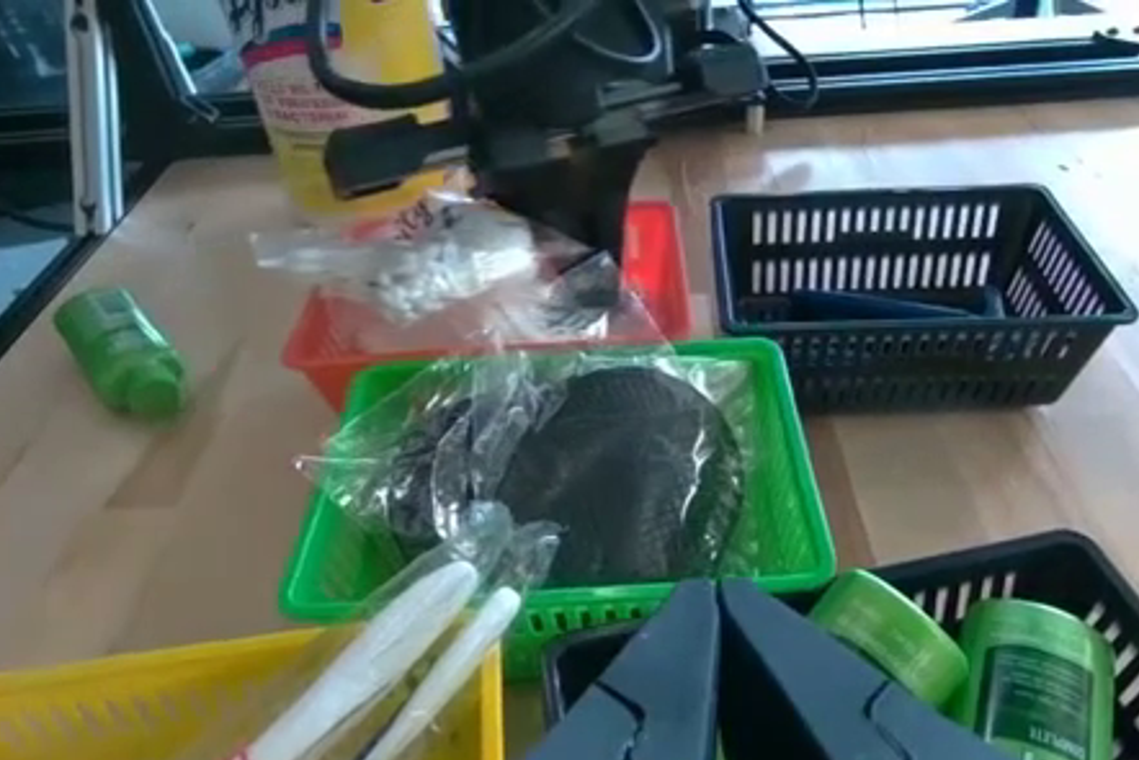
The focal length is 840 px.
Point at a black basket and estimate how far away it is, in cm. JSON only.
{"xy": [923, 246], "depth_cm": 39.9}
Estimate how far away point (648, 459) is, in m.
0.272
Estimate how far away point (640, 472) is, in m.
0.270
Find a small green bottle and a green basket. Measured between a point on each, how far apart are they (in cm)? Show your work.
Small green bottle: pixel (127, 359), depth ~ 37.2 cm
Green basket: pixel (346, 557), depth ~ 25.8 cm
Gap across the image ~ 15.9 cm
Depth gap = 37.2 - 25.8 = 11.4 cm
Distance = sqrt(gap across the image**2 + depth gap**2) = sqrt(15.9**2 + 11.4**2) = 19.6 cm
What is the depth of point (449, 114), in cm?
32.2
